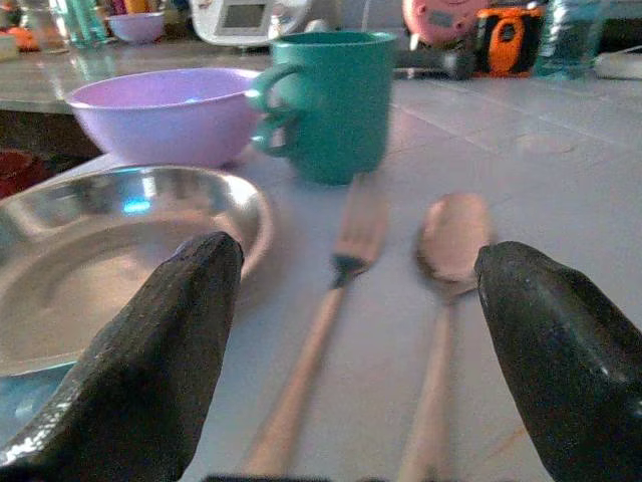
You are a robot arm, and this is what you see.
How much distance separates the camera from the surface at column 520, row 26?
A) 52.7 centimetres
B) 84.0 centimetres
A
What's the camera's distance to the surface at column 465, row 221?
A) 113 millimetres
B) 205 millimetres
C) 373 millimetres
B
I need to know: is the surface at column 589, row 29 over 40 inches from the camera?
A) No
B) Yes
A
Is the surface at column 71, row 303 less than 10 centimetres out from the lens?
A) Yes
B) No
B
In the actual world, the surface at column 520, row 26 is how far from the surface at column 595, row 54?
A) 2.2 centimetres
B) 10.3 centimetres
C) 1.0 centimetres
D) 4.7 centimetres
B
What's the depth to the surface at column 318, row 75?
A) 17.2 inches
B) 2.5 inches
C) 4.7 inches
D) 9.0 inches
D
